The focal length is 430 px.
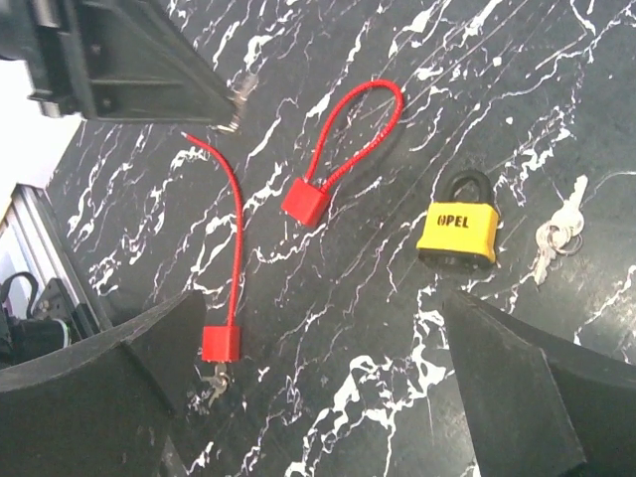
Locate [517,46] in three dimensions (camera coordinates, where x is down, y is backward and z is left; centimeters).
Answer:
(-13.8, -30.5, -14.4)

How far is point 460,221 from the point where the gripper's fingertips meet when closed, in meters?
0.161

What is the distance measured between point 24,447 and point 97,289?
0.537 metres

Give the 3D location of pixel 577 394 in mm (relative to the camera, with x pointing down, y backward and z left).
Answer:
(26, -69, -43)

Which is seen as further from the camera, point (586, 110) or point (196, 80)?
point (586, 110)

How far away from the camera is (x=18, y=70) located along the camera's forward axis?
619mm

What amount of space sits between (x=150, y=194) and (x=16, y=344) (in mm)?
224

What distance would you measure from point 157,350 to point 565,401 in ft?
0.299

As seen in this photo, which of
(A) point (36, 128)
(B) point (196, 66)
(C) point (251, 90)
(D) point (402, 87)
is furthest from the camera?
(A) point (36, 128)

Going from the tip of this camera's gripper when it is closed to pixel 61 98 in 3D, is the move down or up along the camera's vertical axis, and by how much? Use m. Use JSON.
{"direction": "up", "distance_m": 0.096}

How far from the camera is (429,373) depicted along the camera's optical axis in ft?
0.975

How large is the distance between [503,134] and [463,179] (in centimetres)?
4.3

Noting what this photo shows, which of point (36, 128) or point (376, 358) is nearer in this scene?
point (376, 358)

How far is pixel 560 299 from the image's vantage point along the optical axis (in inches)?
10.27

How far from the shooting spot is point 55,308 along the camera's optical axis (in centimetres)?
58.1

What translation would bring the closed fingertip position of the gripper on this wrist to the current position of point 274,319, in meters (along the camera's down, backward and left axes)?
(0.051, -0.232, 0.040)

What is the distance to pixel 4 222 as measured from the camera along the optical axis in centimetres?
73.8

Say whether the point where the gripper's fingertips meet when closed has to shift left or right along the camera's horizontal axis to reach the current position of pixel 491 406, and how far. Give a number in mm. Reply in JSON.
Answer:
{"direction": "right", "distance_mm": 41}

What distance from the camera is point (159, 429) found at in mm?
110

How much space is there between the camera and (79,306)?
1.830 feet

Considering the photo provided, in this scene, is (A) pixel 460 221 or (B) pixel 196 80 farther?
(A) pixel 460 221

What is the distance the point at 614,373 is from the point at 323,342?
11.36 inches

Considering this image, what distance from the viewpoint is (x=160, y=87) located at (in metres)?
0.252

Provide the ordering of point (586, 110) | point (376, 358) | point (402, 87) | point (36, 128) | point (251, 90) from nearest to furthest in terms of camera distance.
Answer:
point (586, 110), point (376, 358), point (402, 87), point (251, 90), point (36, 128)

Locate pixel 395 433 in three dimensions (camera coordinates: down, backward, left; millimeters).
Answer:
(139, -302, -55)

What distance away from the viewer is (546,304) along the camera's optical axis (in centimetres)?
26.5

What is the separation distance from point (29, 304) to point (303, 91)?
50.8 cm
